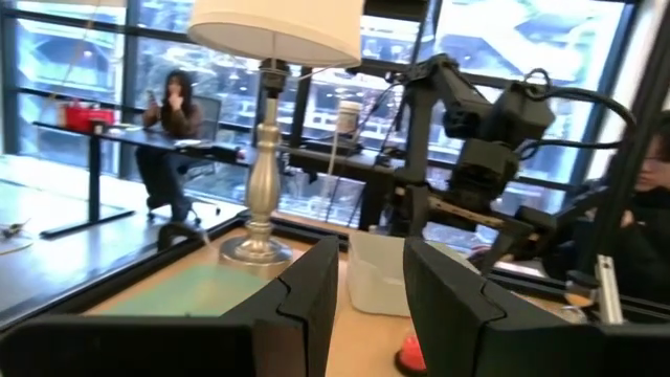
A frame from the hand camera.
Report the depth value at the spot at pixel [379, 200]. 4 feet
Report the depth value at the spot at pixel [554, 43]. 10 feet
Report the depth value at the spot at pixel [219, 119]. 11 feet
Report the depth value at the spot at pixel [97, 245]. 8 feet
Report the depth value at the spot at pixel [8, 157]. 12 feet
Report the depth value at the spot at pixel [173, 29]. 11 feet
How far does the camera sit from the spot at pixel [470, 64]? 10 feet
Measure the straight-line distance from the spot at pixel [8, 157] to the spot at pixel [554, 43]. 18 feet
